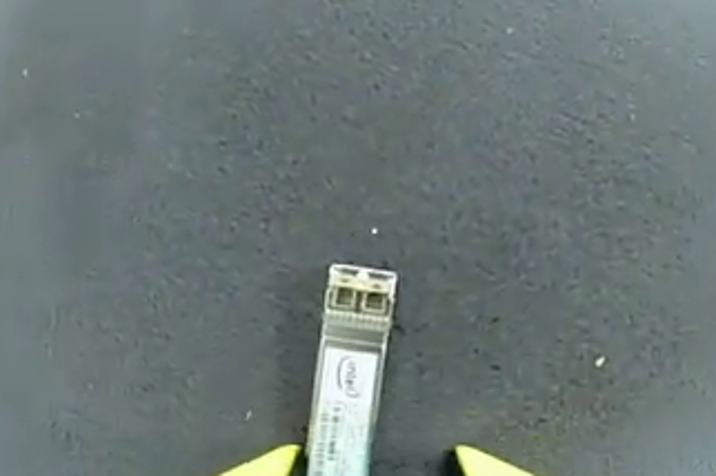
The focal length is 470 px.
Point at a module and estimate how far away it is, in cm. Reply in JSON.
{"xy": [350, 392], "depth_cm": 9.5}
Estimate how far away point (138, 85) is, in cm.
10.7
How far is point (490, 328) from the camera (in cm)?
10.2
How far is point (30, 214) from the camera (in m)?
0.107
